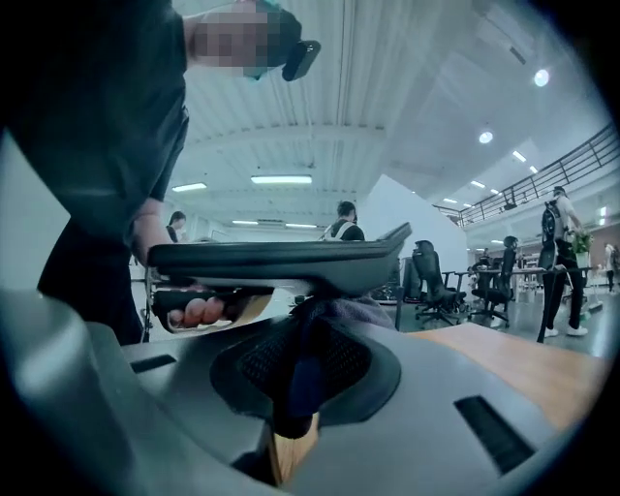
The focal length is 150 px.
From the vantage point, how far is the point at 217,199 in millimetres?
3824

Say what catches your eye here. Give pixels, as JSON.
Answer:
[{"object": "dark blue cloth", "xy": [339, 315]}]

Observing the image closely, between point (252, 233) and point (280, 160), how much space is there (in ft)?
11.925

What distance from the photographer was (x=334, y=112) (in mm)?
1474

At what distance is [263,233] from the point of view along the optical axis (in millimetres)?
5484

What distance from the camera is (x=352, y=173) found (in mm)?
2751

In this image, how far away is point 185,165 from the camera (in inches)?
93.45

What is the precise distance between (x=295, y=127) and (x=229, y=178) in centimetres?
218.9

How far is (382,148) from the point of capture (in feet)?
5.624

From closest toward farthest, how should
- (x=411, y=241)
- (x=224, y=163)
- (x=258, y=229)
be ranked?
(x=224, y=163), (x=411, y=241), (x=258, y=229)

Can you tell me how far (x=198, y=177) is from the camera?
2.896 meters

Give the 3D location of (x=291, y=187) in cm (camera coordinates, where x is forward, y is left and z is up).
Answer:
(351.3, 46.5, 145.0)

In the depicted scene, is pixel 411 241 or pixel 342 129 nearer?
pixel 342 129

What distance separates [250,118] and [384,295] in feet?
9.215

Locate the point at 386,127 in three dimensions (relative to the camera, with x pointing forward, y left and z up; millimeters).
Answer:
(1493, -1009, 1559)

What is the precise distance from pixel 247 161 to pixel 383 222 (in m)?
3.217

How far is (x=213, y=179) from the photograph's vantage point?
303.7 centimetres

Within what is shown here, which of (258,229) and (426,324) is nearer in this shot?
(426,324)
